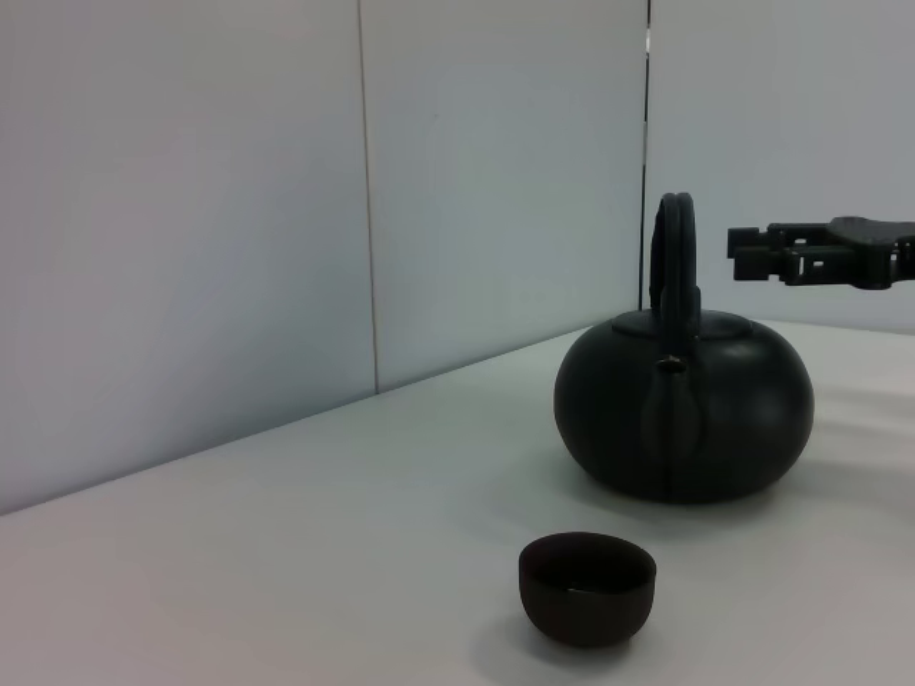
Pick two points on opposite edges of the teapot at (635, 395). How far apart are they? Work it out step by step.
Real size ≈ 11.6 cm
Endpoints: (565, 444), (747, 320)
Size in the image = sqrt((747 - 565)^2 + (444 - 320)^2) = 220 px
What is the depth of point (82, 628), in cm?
35.7
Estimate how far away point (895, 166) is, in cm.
78.9
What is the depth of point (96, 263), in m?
0.501
